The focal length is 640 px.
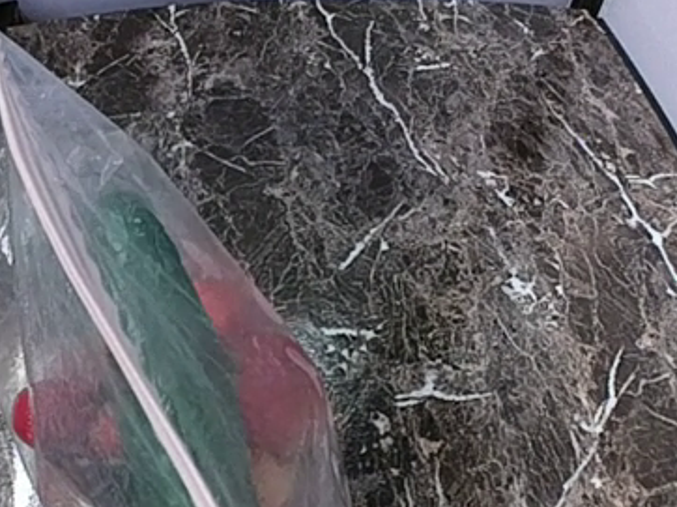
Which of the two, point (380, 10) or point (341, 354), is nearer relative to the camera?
point (341, 354)

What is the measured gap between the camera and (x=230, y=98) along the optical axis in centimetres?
58.2

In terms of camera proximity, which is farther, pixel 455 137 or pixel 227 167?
pixel 455 137

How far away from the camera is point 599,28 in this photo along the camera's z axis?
72.8cm

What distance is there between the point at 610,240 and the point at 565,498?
0.237 meters

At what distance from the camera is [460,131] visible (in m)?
0.585

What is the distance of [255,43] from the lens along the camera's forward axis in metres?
0.633

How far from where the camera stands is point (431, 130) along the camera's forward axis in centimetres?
58.1

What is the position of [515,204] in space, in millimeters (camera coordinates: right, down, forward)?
(152, -44, 541)

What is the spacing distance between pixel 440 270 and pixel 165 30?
389mm

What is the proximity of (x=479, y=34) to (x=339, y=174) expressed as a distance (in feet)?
0.915

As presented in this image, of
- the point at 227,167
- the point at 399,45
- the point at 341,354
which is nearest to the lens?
the point at 341,354

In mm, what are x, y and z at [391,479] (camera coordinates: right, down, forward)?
(36, 145, 395)

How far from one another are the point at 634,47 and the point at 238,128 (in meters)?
0.501

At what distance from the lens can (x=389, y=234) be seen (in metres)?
0.506

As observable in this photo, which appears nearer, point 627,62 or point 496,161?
point 496,161

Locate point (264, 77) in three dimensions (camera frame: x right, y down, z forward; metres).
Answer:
(-0.069, -0.170, 0.602)

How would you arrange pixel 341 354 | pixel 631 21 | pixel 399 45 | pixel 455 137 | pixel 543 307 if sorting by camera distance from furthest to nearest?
1. pixel 631 21
2. pixel 399 45
3. pixel 455 137
4. pixel 543 307
5. pixel 341 354

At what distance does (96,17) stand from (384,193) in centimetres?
38.9

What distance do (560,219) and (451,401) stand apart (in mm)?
204

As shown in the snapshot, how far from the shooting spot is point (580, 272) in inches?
19.97

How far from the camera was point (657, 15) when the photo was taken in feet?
2.171

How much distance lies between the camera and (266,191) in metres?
0.520
